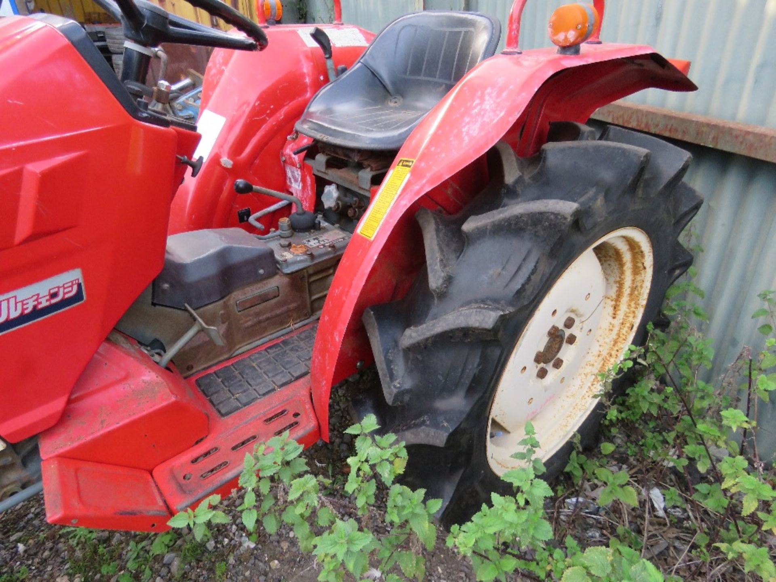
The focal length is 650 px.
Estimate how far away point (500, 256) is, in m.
1.084
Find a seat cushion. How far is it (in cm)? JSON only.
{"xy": [399, 79], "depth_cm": 176.3}
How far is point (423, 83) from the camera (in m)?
1.724
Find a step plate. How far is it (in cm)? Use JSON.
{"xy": [259, 372], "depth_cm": 137.7}
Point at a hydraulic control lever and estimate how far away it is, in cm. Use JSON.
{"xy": [296, 218], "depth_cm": 160.0}
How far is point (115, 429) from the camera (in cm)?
110.7
